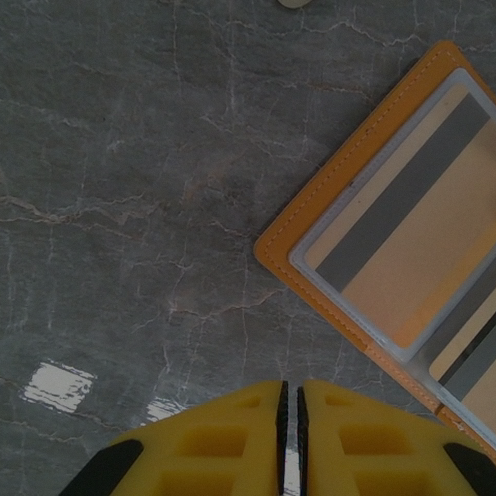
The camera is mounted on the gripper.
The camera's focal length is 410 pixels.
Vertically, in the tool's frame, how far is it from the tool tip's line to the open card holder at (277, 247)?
Up by 1 cm

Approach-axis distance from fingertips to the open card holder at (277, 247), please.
6 cm

